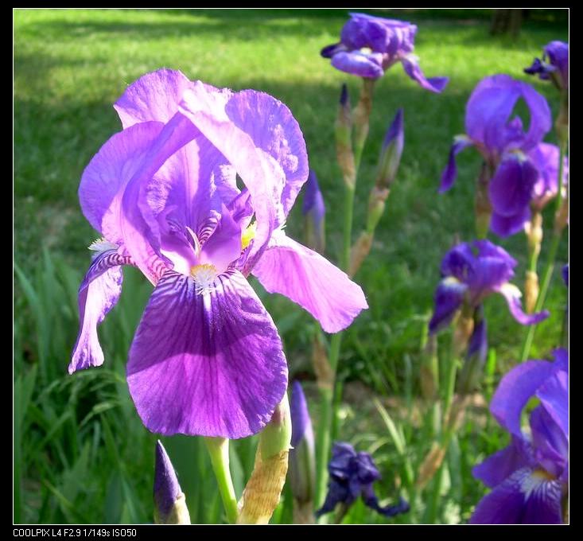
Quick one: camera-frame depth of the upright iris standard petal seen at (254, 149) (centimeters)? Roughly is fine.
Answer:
46 cm, roughly.
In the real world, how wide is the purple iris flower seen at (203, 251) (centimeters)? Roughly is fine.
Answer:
Just about 11 cm.
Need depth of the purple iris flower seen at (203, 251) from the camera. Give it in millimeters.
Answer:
The depth is 487 mm.
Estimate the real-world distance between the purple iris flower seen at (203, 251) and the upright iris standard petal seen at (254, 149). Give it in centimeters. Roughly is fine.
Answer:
Approximately 5 cm.
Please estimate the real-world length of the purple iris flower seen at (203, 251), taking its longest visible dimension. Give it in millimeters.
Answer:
Best guess, 154 mm.
